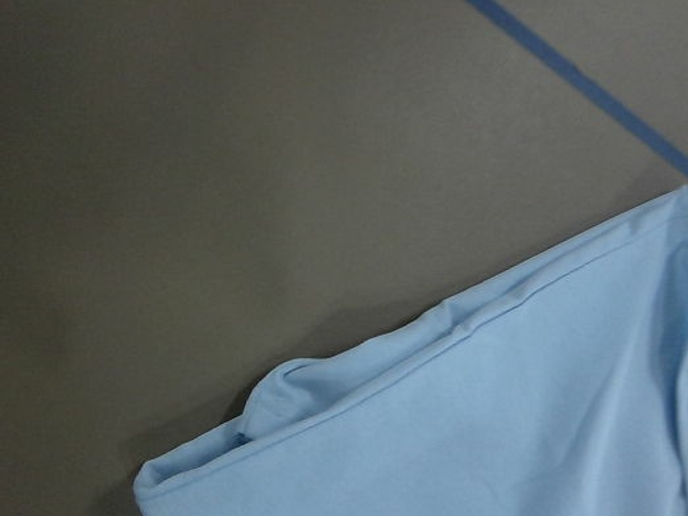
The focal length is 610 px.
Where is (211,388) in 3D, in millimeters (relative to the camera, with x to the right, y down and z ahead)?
(-54, 53, 245)

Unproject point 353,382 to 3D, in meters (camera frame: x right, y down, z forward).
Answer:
(0.004, 0.053, 0.257)

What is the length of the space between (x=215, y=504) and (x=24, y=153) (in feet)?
0.500

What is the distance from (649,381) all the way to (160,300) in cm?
25.0

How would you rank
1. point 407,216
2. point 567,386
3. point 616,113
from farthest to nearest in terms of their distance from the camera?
point 616,113, point 567,386, point 407,216

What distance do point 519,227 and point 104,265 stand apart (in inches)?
7.46

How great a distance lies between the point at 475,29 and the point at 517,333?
14.5cm

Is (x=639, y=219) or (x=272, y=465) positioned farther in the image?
(x=639, y=219)

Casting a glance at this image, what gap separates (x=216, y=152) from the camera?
25.0 cm

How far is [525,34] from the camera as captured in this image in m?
0.304

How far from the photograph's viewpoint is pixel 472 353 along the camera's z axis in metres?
0.280

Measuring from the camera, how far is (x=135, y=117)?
239 mm

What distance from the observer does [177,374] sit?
240 mm

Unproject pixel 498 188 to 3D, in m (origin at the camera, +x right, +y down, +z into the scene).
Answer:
(0.073, -0.033, 0.296)

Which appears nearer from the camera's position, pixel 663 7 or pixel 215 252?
pixel 215 252

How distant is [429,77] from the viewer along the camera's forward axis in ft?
0.936

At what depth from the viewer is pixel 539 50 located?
30.7cm

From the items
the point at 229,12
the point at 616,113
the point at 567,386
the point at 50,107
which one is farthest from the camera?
the point at 616,113

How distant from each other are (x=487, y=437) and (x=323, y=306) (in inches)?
3.91

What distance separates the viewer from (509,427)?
11.35 inches

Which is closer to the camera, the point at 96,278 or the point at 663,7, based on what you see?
the point at 96,278

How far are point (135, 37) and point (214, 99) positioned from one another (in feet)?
0.124

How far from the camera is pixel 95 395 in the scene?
0.229 m
